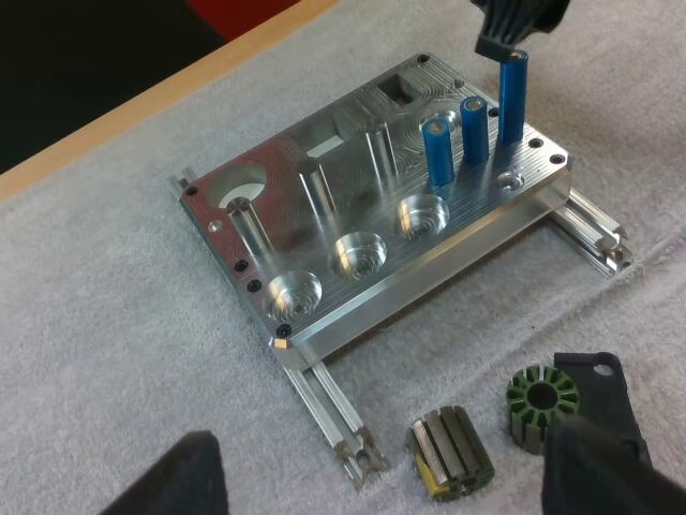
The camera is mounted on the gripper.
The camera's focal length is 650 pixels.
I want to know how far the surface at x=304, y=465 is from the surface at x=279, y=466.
It comes to 1.7 cm.

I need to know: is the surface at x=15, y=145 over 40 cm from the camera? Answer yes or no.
Yes

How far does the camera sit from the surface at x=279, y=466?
The camera is 40.9 cm from the surface at x=279, y=466.

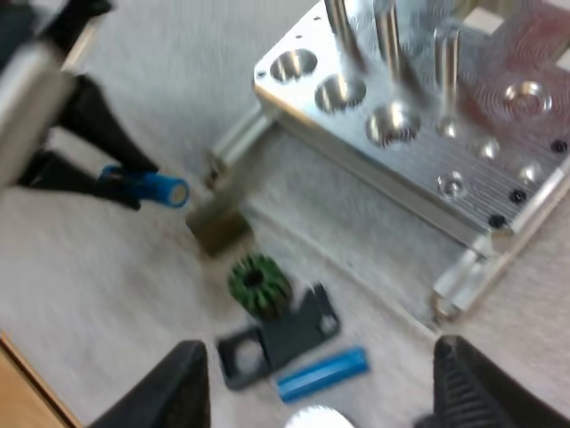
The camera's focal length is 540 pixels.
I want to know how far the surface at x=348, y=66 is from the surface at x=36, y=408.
It comes to 36.3 cm.

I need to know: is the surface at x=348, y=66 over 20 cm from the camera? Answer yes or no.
Yes

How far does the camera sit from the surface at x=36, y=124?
The camera is 22.3 cm from the surface at x=36, y=124.

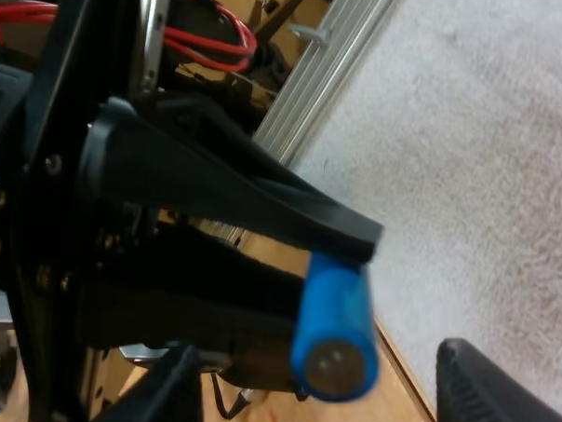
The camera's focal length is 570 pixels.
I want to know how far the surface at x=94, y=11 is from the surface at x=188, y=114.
It comes to 3.8 cm.

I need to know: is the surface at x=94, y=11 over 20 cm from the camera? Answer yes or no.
No

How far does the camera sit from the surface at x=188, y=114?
The camera is 16.8 cm from the surface at x=188, y=114.

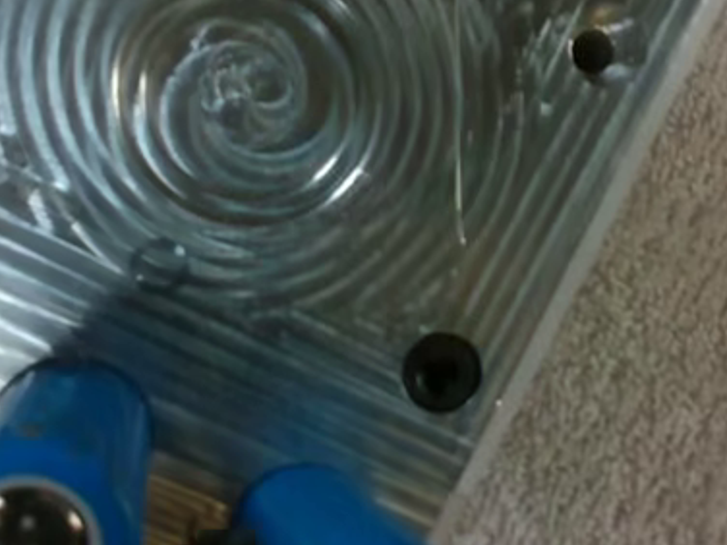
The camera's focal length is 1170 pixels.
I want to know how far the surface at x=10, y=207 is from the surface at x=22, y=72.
It comes to 1.6 cm.

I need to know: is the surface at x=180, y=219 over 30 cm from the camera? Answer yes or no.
No

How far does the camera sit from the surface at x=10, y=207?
The camera is 14.2 cm from the surface at x=10, y=207.

